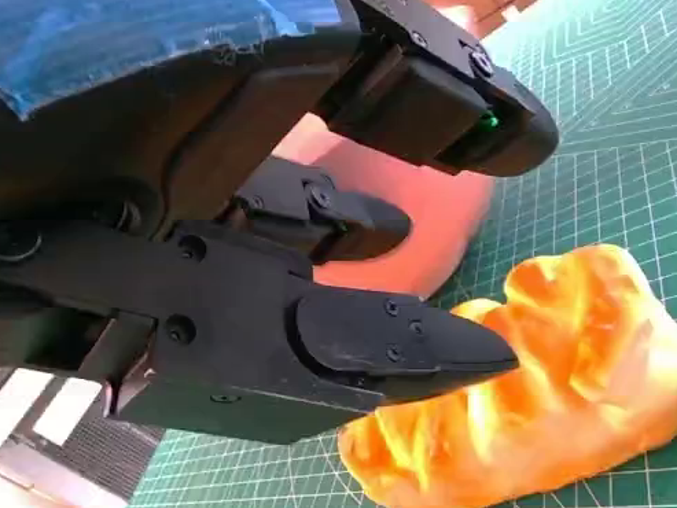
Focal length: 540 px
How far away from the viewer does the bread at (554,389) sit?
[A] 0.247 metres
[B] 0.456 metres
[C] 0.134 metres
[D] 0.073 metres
C
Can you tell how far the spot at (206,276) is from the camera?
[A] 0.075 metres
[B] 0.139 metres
A
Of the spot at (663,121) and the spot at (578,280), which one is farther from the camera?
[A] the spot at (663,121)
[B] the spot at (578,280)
A
